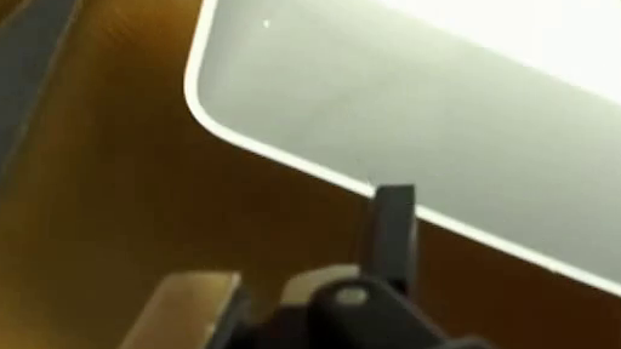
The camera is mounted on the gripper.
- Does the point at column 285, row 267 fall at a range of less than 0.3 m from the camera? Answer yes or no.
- No
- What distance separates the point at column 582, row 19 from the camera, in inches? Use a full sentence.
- Seen from the camera, the point at column 582, row 19 lies at a depth of 19.9 in.
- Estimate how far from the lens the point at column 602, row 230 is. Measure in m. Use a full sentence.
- From the lens, the point at column 602, row 230 is about 0.462 m away.
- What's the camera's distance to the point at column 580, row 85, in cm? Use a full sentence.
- From the viewpoint of this photo, the point at column 580, row 85 is 53.2 cm away.
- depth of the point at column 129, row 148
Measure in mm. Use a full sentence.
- Looking through the camera, the point at column 129, row 148 is about 488 mm away.
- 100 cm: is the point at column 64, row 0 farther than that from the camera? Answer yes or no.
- No
